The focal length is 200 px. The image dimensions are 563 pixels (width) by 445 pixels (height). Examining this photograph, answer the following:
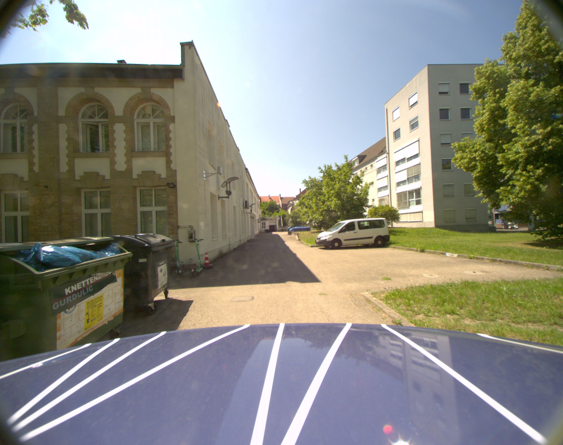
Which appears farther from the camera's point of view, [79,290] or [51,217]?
[51,217]

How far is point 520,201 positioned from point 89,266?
608 inches

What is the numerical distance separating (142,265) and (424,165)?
30366mm

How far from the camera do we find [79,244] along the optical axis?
25.2 ft

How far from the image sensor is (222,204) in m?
12.4

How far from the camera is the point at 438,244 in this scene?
1263cm

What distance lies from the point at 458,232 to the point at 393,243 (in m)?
12.7

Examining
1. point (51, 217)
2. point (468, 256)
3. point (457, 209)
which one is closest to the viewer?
point (51, 217)

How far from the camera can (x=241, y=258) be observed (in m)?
10.5

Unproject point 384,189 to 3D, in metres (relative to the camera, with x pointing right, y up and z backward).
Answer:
(16.73, 5.76, -32.40)

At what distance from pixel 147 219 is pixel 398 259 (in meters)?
10.9

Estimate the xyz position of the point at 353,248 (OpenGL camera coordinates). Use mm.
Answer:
(4971, -1657, -13946)

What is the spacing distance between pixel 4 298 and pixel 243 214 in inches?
738

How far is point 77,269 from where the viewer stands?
2.15 metres

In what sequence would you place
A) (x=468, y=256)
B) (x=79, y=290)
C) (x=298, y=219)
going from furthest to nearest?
(x=298, y=219)
(x=468, y=256)
(x=79, y=290)

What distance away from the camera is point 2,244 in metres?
7.61

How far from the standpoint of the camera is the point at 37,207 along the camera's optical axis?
7.45 meters

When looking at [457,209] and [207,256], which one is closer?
[207,256]

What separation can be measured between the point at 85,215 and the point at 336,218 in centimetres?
2049

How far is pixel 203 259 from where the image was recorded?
701 cm

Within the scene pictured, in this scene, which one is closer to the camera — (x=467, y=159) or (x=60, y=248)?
(x=60, y=248)

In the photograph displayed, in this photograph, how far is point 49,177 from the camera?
7.35 meters

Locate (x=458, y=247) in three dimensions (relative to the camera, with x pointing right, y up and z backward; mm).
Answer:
(9913, -1283, -11133)
